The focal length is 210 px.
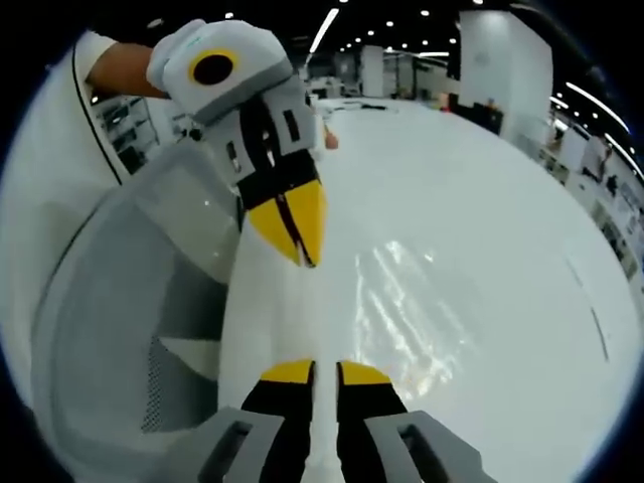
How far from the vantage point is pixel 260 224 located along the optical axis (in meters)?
0.130

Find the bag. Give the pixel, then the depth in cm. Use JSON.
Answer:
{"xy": [407, 307], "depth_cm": 19.9}

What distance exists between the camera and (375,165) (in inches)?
16.13

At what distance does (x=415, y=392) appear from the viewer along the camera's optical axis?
14.2cm

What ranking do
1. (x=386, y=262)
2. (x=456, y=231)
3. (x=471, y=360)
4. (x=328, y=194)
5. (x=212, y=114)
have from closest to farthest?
(x=212, y=114)
(x=471, y=360)
(x=386, y=262)
(x=456, y=231)
(x=328, y=194)

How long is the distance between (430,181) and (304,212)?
0.347 meters

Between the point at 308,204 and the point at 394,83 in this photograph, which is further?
the point at 394,83

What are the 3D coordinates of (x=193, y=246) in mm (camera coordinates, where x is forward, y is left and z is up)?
(275, 191, 16)

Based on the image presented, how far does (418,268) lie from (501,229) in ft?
0.660

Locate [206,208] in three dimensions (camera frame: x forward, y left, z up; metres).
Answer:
(0.308, 0.191, 0.080)

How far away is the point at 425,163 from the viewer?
0.418 m

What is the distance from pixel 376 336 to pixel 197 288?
0.237 m

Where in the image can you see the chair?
(131, 333)

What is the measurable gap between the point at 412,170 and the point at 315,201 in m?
0.363

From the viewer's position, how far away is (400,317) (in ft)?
0.629

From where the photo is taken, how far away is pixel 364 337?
18.3 cm

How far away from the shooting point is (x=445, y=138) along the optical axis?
57.9 centimetres

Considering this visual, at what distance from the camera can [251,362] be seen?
171mm

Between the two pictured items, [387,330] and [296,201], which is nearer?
[296,201]
